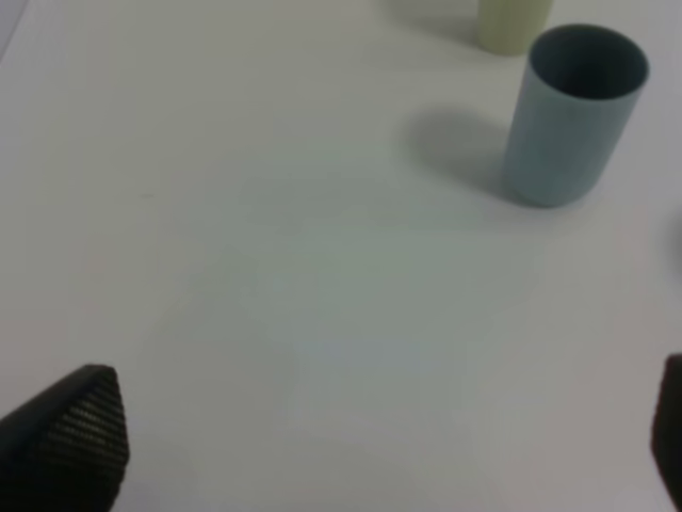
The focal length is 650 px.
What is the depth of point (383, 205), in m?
0.45
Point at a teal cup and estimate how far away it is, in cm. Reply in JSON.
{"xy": [586, 75], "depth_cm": 42.9}
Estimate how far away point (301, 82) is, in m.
0.53
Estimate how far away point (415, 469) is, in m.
0.34
